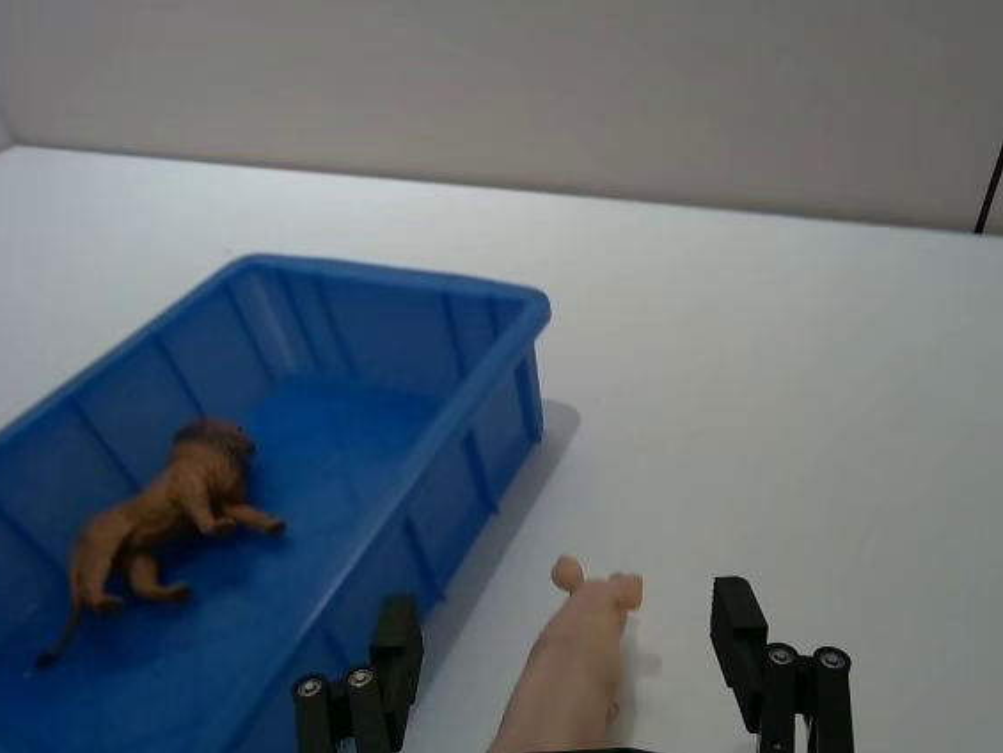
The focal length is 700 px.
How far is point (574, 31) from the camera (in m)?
0.459
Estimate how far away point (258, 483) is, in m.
0.334
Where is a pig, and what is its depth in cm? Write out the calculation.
Pixel: (576, 666)
Edges: (528, 657), (619, 690)
Size in pixels = √((619 − 528)² + (690 − 657)²) = 97 px
Real size ≈ 2.9 cm
Distance = focal length × real size ÷ size in pixels = 700 × 2.9 ÷ 97 = 20.9 cm
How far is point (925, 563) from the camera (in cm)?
26.9
